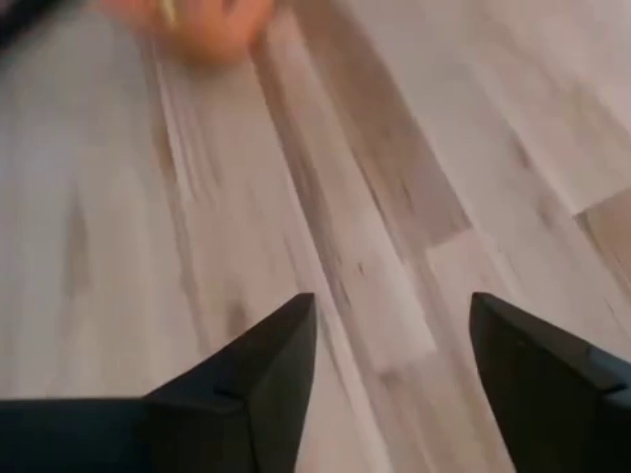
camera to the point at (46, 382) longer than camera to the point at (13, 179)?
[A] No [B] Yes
[A] No
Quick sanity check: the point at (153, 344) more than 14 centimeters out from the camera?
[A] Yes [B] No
[A] Yes
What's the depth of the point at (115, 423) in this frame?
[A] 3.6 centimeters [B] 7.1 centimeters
[A] 3.6 centimeters
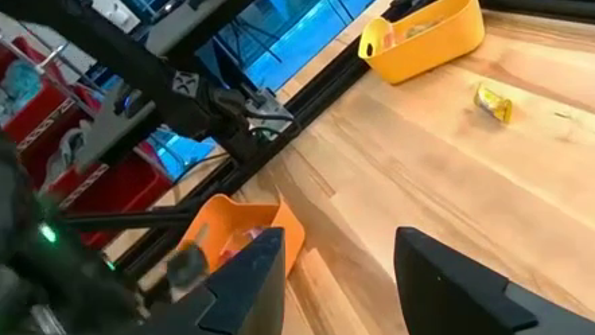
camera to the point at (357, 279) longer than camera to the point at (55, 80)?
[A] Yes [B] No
[B] No
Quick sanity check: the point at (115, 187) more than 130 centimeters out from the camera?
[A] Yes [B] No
[A] Yes
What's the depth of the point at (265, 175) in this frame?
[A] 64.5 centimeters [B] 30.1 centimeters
[A] 64.5 centimeters
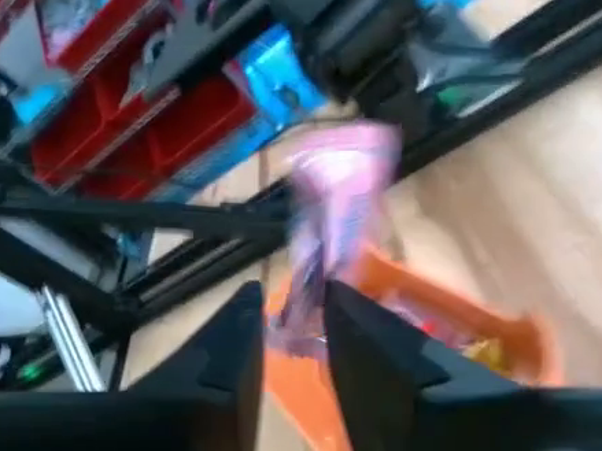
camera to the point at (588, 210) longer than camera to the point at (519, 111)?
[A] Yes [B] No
[B] No
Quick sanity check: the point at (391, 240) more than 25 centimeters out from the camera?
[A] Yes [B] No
[A] Yes
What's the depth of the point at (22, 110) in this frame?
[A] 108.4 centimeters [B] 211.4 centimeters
[B] 211.4 centimeters
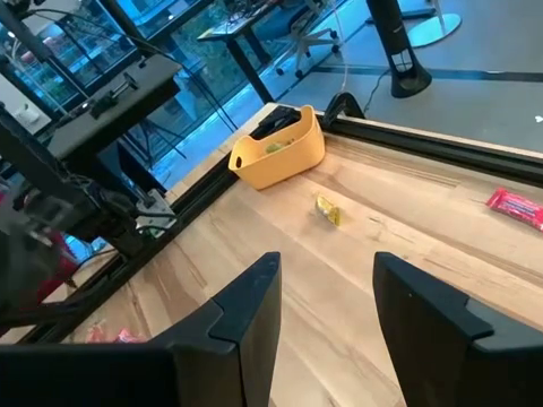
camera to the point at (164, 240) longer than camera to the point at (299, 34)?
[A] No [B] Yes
[A] No
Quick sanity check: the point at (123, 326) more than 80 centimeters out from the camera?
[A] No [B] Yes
[A] No
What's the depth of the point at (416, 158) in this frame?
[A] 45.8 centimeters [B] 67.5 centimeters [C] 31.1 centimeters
[A] 45.8 centimeters
